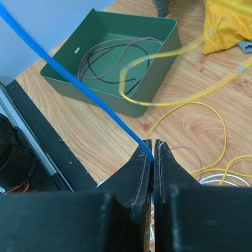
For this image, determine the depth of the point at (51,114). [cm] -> 50.5 centimeters
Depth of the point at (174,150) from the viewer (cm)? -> 37.6 centimeters
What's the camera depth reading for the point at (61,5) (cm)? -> 63.0 centimeters
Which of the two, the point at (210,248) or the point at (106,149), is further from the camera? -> the point at (106,149)
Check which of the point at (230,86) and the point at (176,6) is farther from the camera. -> the point at (176,6)
